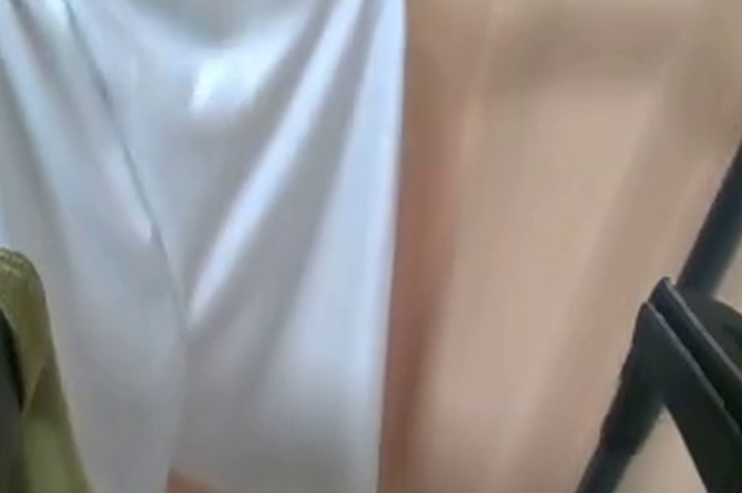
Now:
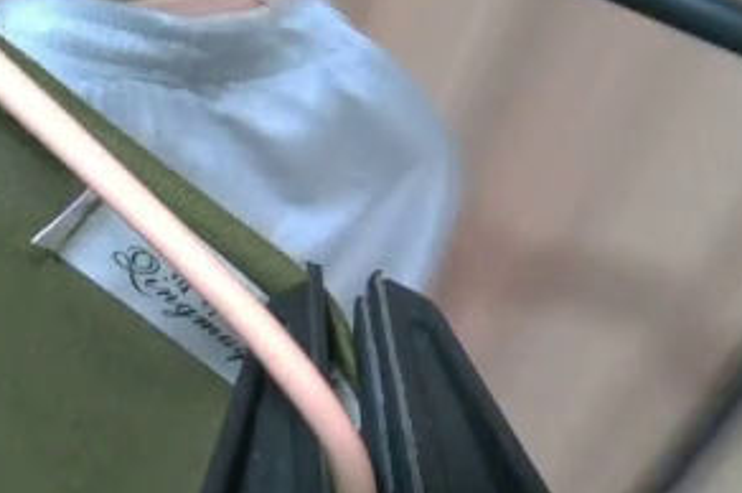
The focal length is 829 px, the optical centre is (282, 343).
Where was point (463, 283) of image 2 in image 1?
[445, 90]
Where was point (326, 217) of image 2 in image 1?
[261, 49]
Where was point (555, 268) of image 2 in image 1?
[543, 43]
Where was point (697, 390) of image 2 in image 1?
[735, 140]
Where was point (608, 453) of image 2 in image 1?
[649, 238]
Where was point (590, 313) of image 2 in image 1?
[595, 85]
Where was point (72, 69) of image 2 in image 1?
out of view
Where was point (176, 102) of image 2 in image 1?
out of view
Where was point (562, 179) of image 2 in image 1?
out of view
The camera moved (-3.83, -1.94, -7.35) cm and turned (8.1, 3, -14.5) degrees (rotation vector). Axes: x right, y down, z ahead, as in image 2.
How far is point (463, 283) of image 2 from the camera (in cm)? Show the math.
Same point in image 1: (445, 90)
Lens distortion: small
Without the rotation = (445, 90) rotated by (-8.1, -3, 14.5) degrees = (438, 255)
Disparity in y = 255 − 283 = -28 px
Pixels from centre = 255 − 343 = -88 px
Depth = (focal length × move down − pixels from centre × move ahead) ÷ disparity = (829 × (-1.94) − (-88) × (-7.35)) ÷ (-28) = (-1608.26 − 646.8) ÷ (-28) = -2255.06 ÷ (-28) = 80.5 cm
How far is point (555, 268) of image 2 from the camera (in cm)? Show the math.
Same point in image 1: (543, 43)
Lens distortion: small
Without the rotation = (543, 43) rotated by (-8.1, -3, 14.5) degrees = (537, 237)
Disparity in y = 237 − 268 = -31 px
Pixels from centre = 237 − 343 = -106 px
Depth = (focal length × move down − pixels from centre × move ahead) ÷ disparity = (829 × (-1.94) − (-106) × (-7.35)) ÷ (-31) = (-1608.26 − 779.1) ÷ (-31) = -2387.36 ÷ (-31) = 77.0 cm
